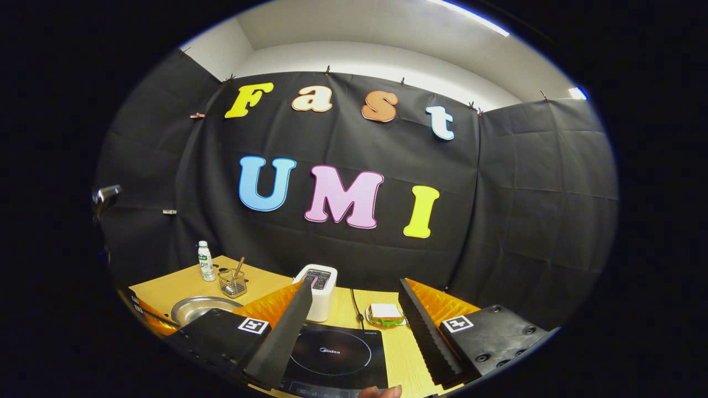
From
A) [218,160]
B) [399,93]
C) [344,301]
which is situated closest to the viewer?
[344,301]

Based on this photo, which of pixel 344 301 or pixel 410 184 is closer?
pixel 344 301

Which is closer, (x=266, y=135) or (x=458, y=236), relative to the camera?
(x=266, y=135)

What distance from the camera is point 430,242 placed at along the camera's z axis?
96.6 centimetres

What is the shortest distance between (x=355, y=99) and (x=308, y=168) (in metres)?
0.57

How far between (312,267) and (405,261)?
21.70 inches

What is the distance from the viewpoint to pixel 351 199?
3.067 feet

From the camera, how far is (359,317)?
52.1cm

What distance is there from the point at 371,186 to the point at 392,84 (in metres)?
0.86

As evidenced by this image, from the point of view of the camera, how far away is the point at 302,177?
92.4 cm

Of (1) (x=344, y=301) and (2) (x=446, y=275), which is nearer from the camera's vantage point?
(1) (x=344, y=301)

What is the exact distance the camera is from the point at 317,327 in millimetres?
406

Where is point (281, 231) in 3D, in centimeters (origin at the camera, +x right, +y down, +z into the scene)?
(-39.9, 17.3, 90.5)

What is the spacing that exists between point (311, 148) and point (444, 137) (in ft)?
2.70

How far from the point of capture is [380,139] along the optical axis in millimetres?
951

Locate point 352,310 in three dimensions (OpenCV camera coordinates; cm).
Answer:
(-1.2, 47.7, 58.9)

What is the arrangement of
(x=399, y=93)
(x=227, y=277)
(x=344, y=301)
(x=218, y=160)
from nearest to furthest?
(x=227, y=277) < (x=344, y=301) < (x=218, y=160) < (x=399, y=93)

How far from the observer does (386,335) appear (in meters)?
0.43

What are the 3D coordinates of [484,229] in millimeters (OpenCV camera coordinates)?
(799, 182, 887)

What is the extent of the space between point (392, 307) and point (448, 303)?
2.020 feet

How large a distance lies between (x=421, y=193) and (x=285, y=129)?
0.88m

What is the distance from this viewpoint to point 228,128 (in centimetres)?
78.4

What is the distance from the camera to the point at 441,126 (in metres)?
0.98
